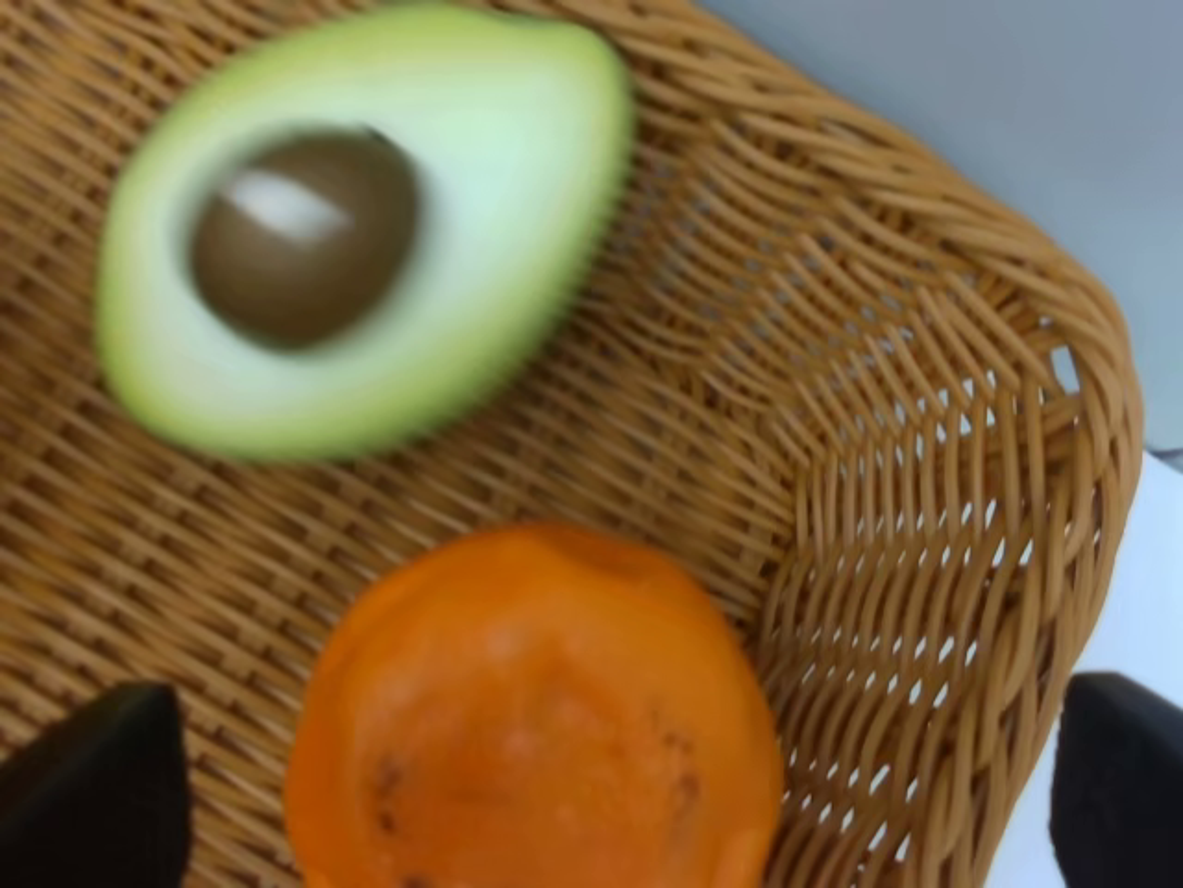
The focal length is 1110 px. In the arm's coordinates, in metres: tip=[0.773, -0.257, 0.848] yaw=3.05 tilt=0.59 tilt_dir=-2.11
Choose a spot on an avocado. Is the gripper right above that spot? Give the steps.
Avocado: pixel (355, 226)
Where the gripper would land: (553, 708)
Error right in the picture ≈ -0.027 m
Error up in the picture ≈ 0.069 m
Picture right, in the arm's axes = (cos(yaw), sin(yaw)) = (cos(3.05), sin(3.05)) = (-0.996, 0.091)
Picture up, in the arm's axes = (-sin(yaw), cos(yaw)) = (-0.091, -0.996)
Move = error right · picture right + error up · picture up = -0.027 · (-0.996, 0.091) + 0.069 · (-0.091, -0.996) = (0.021, -0.071) m
New position = tip + move = (0.773, -0.257) + (0.021, -0.071) = (0.794, -0.328) m
Distance to move = √(0.021² + (-0.071)²) = 0.074 m
Lined up (within 0.02 m)? 0.074 ≥ 0.02, so no
